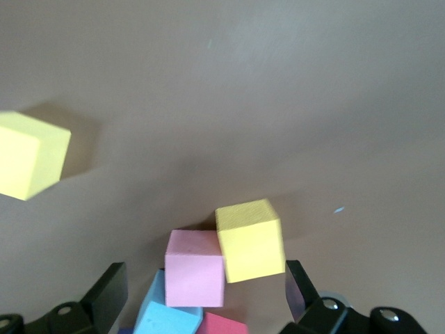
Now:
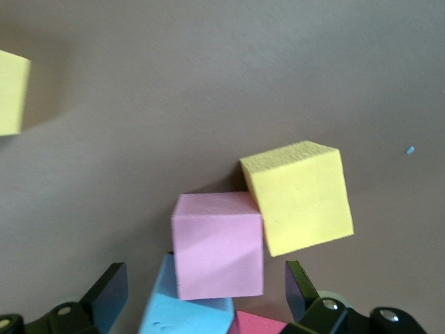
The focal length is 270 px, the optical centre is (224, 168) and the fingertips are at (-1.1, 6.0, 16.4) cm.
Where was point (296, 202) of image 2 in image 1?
[247, 251]
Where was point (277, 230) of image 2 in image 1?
[234, 267]
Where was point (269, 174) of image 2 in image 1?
[230, 231]
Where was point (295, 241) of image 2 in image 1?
[245, 275]
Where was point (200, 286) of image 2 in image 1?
[180, 298]
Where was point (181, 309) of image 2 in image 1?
[167, 312]
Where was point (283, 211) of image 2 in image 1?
[238, 255]
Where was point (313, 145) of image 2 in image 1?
[265, 210]
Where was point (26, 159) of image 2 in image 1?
[64, 199]
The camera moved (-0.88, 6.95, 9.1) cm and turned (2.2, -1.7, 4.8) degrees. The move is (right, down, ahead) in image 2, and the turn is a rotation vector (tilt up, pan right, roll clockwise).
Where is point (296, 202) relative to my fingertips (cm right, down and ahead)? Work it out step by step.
Same point in image 1: (247, 251)
Lens distortion: small
Without the rotation = (247, 251) rotated by (-2.2, 1.7, -4.8) degrees = (263, 260)
Parallax in y = 260 − 202 = 58 px
Pixels from centre = 260 − 168 = 92 px
Depth = (focal length × move down − pixels from centre × move ahead) ÷ parallax = (270 × 6.95 − 92 × 9.1) ÷ 58 = (1876.5 − 837.2) ÷ 58 = 1039.3 ÷ 58 = 17.9 cm
Right of the camera = (x − centre x) × depth ÷ focal length = (296 − 224) × 17.9 ÷ 270 = 4.8 cm
Down from the camera = (y − centre y) × depth ÷ focal length = (202 − 168) × 17.9 ÷ 270 = 2.3 cm
From the fingertips = (right, down, depth) − fingertips = (4.8, 2.3, 17.9) − (-1.1, 6.0, 16.4) = (5.9, -3.7, 1.5) cm
Would closing now pinch that exact spot? no
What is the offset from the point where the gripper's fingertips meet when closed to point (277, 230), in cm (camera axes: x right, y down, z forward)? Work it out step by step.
Same point in image 1: (234, 267)
Lens distortion: small
Without the rotation = (234, 267) rotated by (-2.2, 1.7, -4.8) degrees = (251, 278)
Parallax in y = 278 − 230 = 48 px
Pixels from centre = 278 − 168 = 110 px
Depth = (focal length × move down − pixels from centre × move ahead) ÷ parallax = (270 × 6.95 − 110 × 9.1) ÷ 48 = (1876.5 − 1001) ÷ 48 = 875.5 ÷ 48 = 18.2 cm
Right of the camera = (x − centre x) × depth ÷ focal length = (277 − 224) × 18.2 ÷ 270 = 3.6 cm
Down from the camera = (y − centre y) × depth ÷ focal length = (230 − 168) × 18.2 ÷ 270 = 4.2 cm
From the fingertips = (right, down, depth) − fingertips = (3.6, 4.2, 18.2) − (-1.1, 6.0, 16.4) = (4.7, -1.8, 1.8) cm
Would closing now pinch that exact spot? no
